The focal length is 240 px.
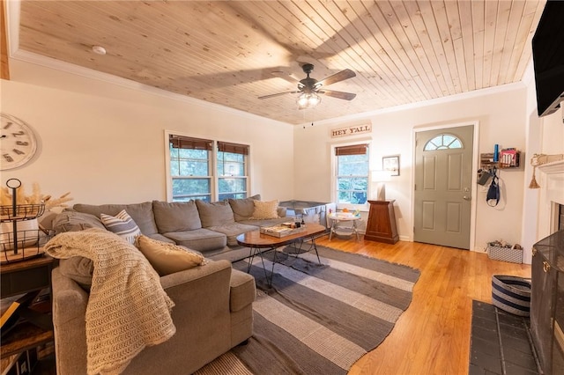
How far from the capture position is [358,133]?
192 inches

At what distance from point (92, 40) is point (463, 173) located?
5.12 meters

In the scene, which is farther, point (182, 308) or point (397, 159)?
point (397, 159)

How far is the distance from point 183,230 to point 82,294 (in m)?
2.27

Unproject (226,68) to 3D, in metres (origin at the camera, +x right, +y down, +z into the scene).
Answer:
(-0.66, -1.43, 2.84)

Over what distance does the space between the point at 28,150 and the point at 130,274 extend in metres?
2.56

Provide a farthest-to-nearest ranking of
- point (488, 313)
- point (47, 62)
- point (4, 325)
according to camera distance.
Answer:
1. point (47, 62)
2. point (488, 313)
3. point (4, 325)

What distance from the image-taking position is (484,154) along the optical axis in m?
3.61

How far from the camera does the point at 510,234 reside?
11.4 ft

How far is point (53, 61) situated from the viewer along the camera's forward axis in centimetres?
260

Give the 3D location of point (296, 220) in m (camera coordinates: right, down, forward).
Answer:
(0.23, 0.53, 3.81)

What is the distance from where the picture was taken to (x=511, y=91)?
3.37 meters

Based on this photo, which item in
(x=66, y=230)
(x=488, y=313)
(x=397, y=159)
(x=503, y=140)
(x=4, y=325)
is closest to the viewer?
(x=4, y=325)

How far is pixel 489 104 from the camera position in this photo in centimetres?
355

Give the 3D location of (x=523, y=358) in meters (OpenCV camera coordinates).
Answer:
(1.63, 1.15, 1.60)

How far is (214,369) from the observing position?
1523 millimetres

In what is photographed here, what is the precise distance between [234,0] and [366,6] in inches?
39.7

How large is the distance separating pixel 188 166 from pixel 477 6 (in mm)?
3911

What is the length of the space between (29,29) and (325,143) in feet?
15.2

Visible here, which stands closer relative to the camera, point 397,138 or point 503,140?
point 503,140

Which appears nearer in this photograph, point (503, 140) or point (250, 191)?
point (503, 140)

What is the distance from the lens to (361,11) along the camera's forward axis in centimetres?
189

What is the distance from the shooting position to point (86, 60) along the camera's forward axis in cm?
262
